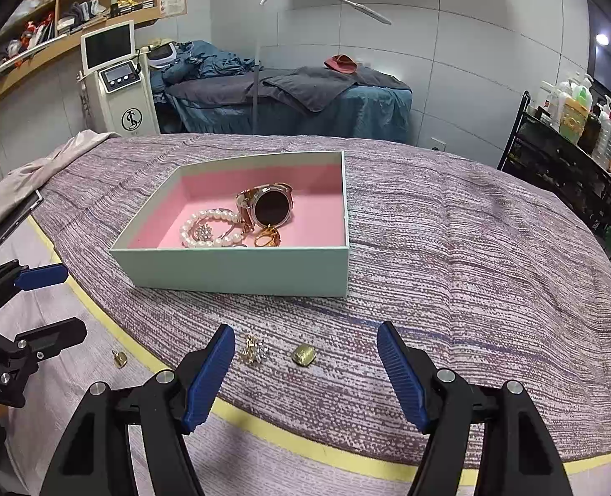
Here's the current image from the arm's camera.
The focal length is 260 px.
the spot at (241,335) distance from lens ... 16.6 centimetres.
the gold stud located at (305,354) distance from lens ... 15.1 centimetres.
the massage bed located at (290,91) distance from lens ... 73.8 centimetres.
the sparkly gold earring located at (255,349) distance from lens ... 15.8 centimetres.
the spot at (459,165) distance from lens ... 33.1 centimetres.
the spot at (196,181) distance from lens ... 28.9 centimetres.
